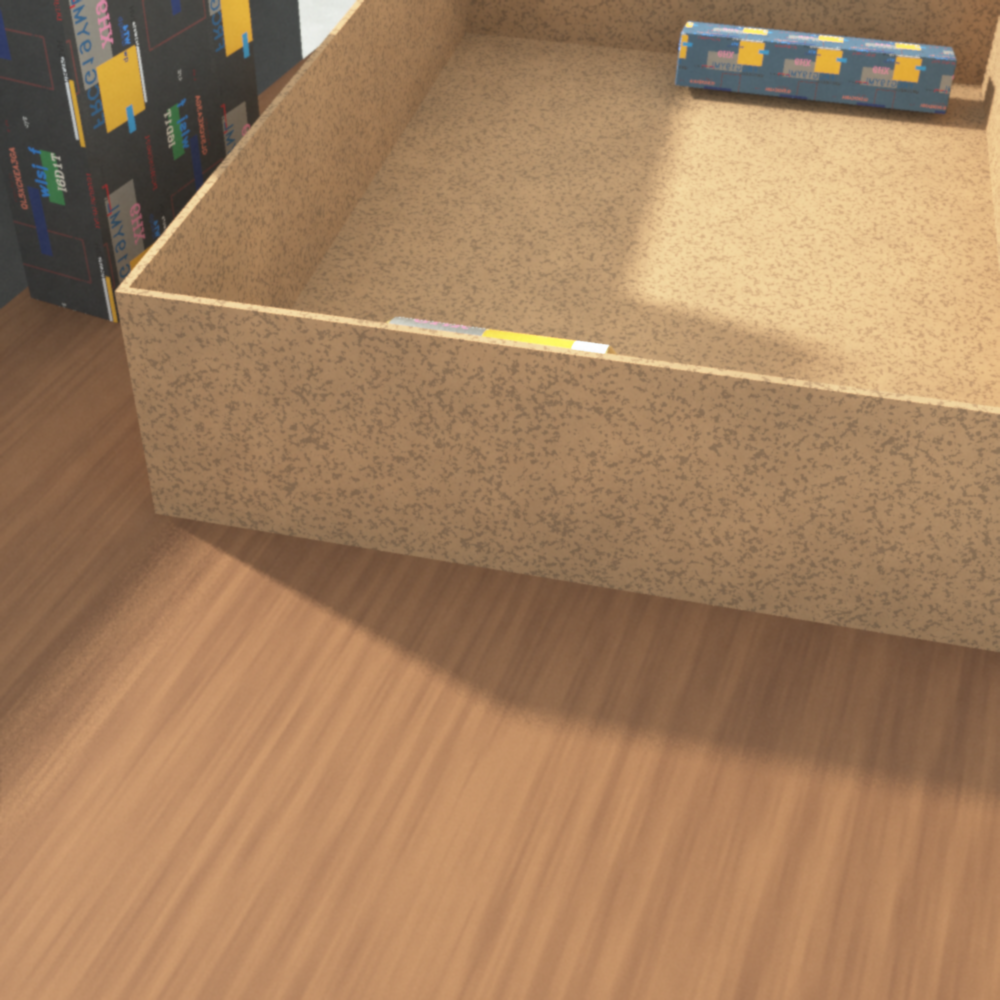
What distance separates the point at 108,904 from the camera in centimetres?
49.6

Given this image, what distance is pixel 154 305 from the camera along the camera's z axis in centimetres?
58.2

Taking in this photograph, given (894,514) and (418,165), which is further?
(418,165)

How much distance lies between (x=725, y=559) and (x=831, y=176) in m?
0.422

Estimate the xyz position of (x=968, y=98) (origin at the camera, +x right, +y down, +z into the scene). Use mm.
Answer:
(340, -291, 1025)

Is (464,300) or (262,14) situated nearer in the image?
(464,300)

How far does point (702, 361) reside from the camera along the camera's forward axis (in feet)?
2.486

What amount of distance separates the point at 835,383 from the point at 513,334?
0.198 m

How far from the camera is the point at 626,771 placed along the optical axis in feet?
1.789

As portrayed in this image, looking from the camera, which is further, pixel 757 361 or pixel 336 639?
pixel 757 361

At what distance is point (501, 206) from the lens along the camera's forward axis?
0.887 m

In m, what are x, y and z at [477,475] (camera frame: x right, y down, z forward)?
(-0.010, -0.010, 0.601)

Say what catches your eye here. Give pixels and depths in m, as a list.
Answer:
- box (816, 67): 0.987 m

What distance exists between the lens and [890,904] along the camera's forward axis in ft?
1.644

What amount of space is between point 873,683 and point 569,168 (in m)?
0.467

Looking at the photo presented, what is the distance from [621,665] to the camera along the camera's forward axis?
1.931 feet

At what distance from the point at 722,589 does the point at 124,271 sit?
38.0cm

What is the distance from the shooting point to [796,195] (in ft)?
2.970
